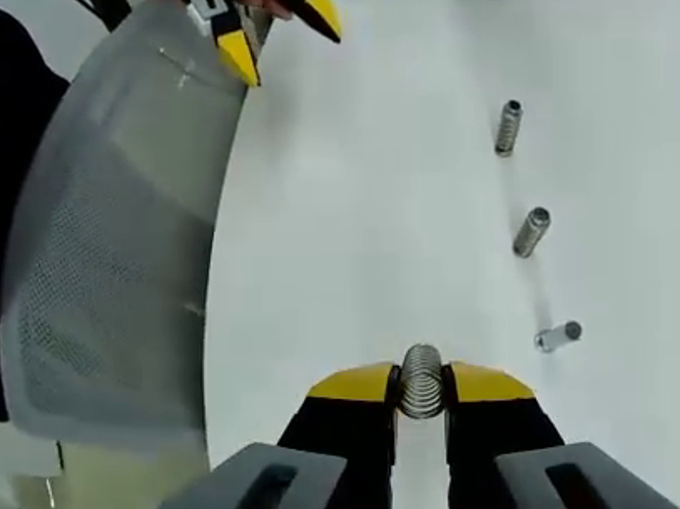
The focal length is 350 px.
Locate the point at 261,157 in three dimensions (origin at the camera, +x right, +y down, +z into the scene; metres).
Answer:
(-0.081, -0.093, 0.338)

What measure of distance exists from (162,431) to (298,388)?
0.123 metres

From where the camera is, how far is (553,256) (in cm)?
23.1

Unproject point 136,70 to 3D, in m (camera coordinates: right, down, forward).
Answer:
(-0.233, -0.182, 0.300)

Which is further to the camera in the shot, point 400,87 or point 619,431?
point 400,87

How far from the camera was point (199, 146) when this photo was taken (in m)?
0.378

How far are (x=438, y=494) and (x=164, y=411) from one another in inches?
8.46

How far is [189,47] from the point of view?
34.7 cm

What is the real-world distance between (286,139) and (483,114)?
0.637 feet

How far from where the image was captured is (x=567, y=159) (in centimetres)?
25.4

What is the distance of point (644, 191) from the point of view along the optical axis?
0.222 meters

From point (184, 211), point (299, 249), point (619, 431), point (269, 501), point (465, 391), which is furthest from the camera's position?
point (184, 211)

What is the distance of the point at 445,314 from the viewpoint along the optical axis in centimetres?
24.1

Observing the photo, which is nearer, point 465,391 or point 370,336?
point 465,391

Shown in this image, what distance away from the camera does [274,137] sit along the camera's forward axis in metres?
0.343

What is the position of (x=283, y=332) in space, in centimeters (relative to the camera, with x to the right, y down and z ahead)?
(-4.5, 6.1, 26.9)

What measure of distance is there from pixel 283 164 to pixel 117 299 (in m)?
0.208

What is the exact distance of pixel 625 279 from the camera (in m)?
0.207

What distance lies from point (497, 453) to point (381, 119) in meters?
0.307

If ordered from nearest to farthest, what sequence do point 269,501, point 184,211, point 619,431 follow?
point 269,501
point 619,431
point 184,211

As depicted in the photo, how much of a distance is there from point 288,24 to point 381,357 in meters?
0.455

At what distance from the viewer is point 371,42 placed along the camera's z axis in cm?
36.6
